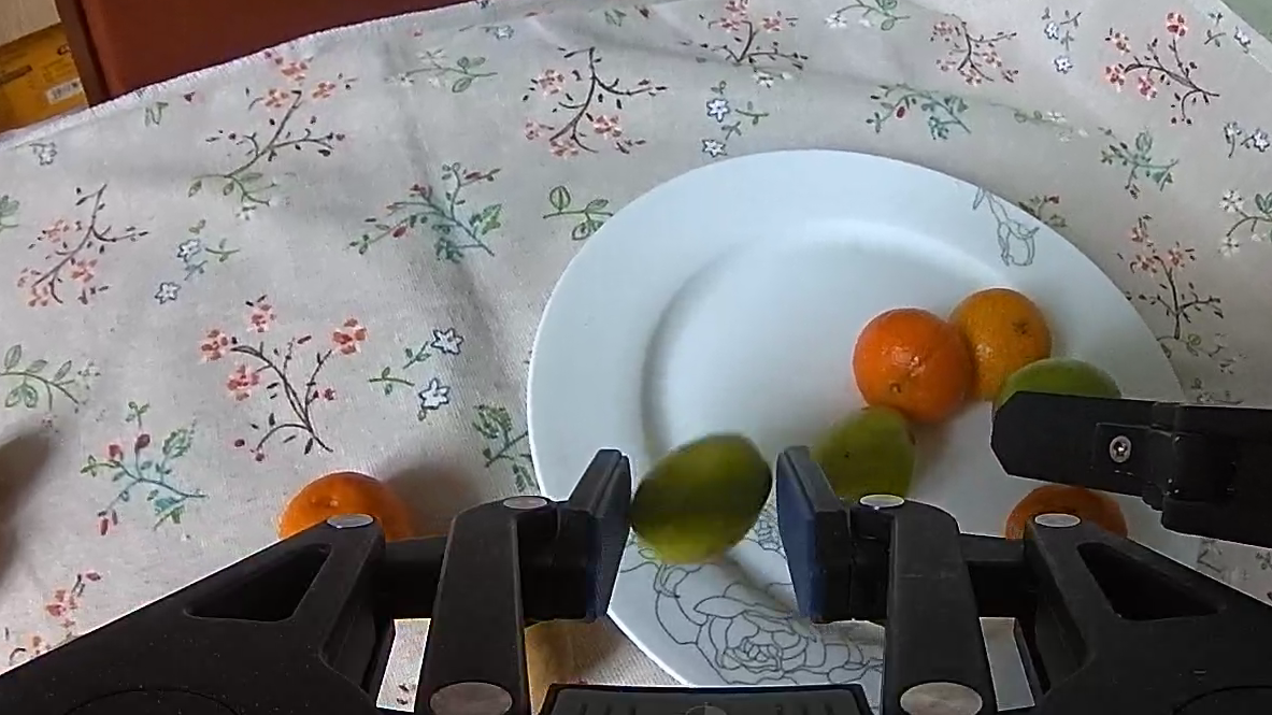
Operator: If a radar at the camera scanned the scene, which of the green fruit at x=697, y=505 or the orange at x=912, y=365 would give the longer echo delay? Format: JSON
Robot: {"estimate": "the orange"}
Operator: If a robot asked for the rightmost of the orange at x=912, y=365 and the green fruit at x=697, y=505 picked the orange at x=912, y=365, did it make a mistake? Format: JSON
Robot: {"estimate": "no"}
Operator: To grab the orange at x=912, y=365, should the gripper move toward the left or right side of the image? Format: JSON
Robot: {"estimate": "right"}
Operator: If a sensor reports each object's distance from the lens in meters, which reading would be higher, the orange at x=912, y=365 or the green fruit at x=697, y=505? Format: JSON
Robot: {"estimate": "the orange"}
